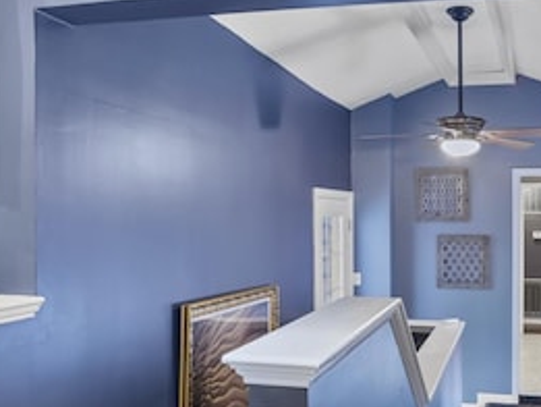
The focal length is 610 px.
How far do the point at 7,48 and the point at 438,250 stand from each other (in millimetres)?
4451

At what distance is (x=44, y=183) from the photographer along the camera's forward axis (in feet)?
7.25

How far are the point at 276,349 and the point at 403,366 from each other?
1.08 meters

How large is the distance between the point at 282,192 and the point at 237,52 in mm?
1005

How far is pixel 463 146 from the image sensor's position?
4.26m

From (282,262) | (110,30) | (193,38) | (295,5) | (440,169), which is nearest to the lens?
(295,5)

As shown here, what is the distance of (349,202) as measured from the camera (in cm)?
568

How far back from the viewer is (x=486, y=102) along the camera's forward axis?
5691 mm

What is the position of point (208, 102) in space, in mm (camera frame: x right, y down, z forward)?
(-288, -507, 3348)

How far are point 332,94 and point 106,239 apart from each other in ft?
10.4

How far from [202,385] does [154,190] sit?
979mm

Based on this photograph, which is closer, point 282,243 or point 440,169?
point 282,243

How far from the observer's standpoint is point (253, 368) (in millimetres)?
1315

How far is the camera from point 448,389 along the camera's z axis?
372 cm

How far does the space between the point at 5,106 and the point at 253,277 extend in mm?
1857

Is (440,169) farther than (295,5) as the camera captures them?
Yes

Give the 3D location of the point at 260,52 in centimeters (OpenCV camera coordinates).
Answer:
(-3, -91, 394)

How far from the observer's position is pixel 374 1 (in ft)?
6.19

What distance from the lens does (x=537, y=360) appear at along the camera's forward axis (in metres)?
6.68

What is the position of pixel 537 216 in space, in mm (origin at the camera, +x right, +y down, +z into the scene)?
(4131, 194, 8815)

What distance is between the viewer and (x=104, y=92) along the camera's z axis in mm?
2548

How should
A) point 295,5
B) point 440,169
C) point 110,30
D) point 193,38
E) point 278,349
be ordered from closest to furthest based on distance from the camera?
point 278,349
point 295,5
point 110,30
point 193,38
point 440,169
